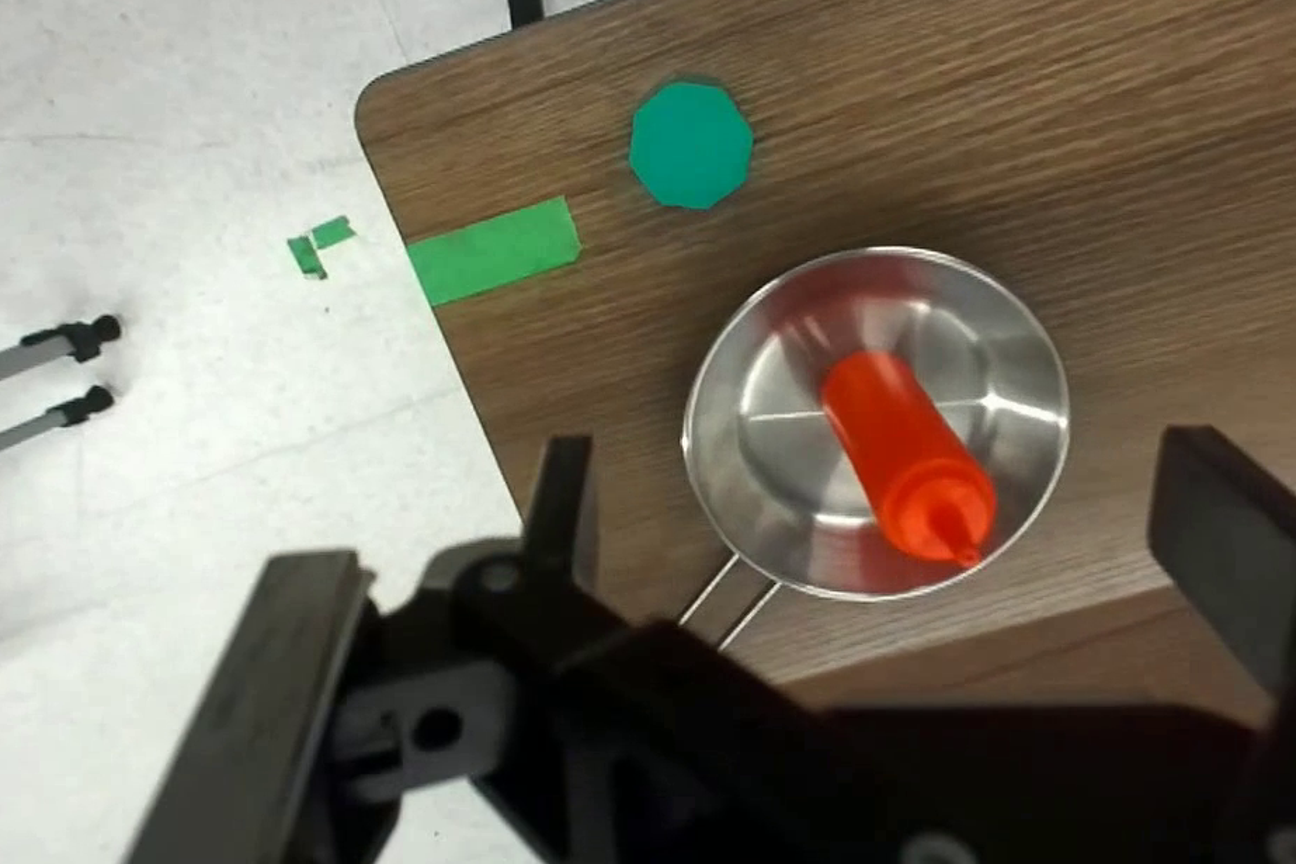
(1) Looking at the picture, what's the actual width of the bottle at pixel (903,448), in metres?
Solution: 0.033 m
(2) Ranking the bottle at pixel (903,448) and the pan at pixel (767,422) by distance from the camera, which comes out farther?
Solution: the pan
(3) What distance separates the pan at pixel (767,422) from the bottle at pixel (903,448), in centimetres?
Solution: 8.3 cm
